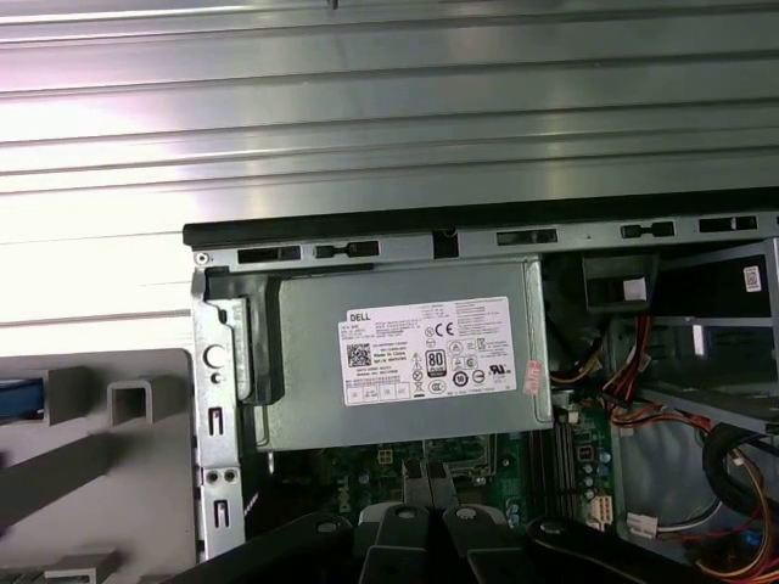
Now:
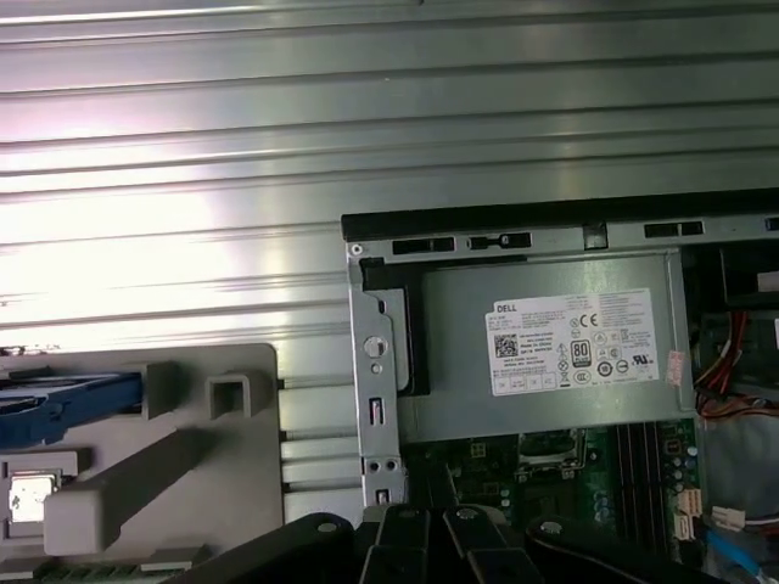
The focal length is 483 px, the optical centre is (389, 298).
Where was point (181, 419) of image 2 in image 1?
[94, 424]
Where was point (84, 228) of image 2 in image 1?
out of view
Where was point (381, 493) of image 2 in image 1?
[220, 504]
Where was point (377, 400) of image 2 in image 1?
[217, 410]
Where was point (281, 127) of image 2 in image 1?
[198, 131]
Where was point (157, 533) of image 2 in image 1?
[68, 539]
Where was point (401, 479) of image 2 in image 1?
[239, 490]
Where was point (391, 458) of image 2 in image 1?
[230, 468]
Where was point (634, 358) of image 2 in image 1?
[491, 368]
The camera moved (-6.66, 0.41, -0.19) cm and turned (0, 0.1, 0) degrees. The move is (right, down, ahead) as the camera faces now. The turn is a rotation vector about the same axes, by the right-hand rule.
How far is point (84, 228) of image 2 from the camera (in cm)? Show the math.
Match in image 1: out of view, so can't triangulate
Estimated depth ≈ 37.2 cm
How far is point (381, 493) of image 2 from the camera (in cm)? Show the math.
Match in image 1: (220, 504)
Lens distortion: small
With the camera's turn undone = (220, 504) rotated by (0, -0.1, 0) degrees = (219, 504)
Shift in x = 219 - 381 = -162 px
Pixels from centre = 219 - 389 = -170 px
Depth = (focal length · move right - pixels from centre · move ahead) / shift = (483 · (-6.66) - (-170) · (-0.19)) / (-162) = (-3216.78 - 32.3) / (-162) = -3249.08 / (-162) = 20.1 cm
